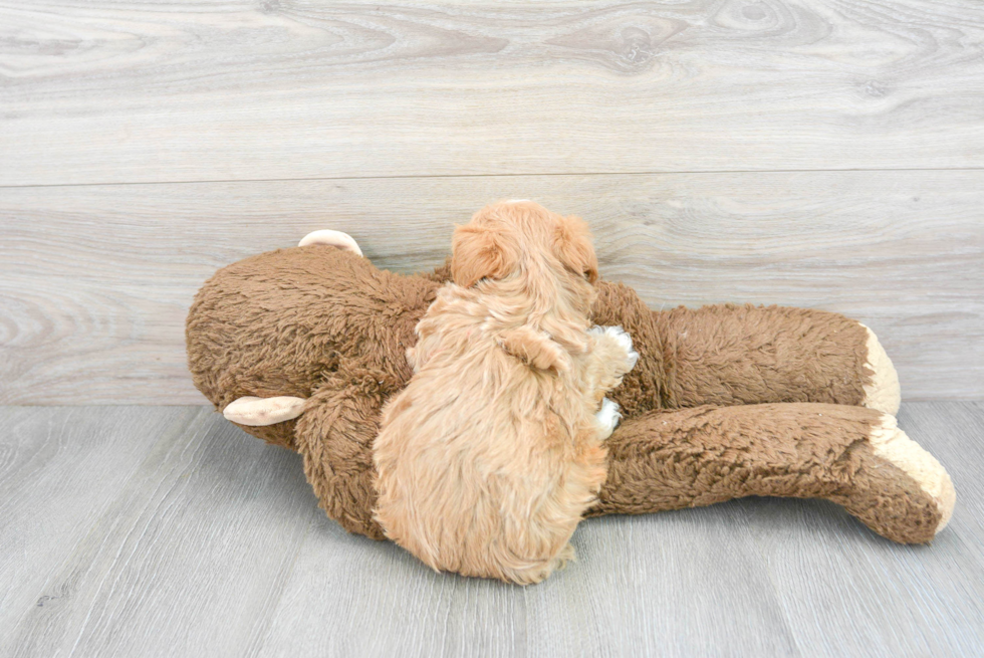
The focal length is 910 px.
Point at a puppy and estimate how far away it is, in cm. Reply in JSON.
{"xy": [503, 401], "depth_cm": 63.2}
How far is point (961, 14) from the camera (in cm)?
74.2
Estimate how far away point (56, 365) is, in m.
0.893
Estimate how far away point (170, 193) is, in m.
0.811
